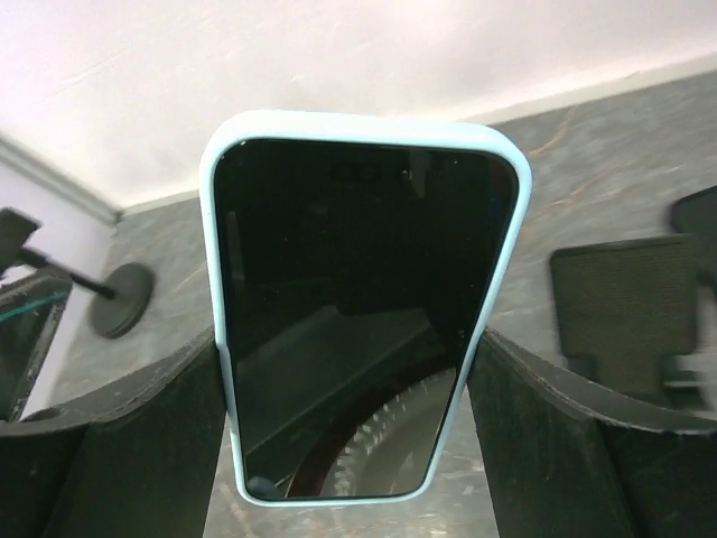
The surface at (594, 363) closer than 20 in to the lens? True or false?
True
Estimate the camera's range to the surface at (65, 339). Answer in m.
0.662 m
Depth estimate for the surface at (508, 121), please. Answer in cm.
44.7 cm
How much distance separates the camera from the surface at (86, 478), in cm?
6.4 cm
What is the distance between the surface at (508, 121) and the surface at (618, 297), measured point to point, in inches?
10.9 in
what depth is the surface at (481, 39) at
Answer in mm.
415 mm
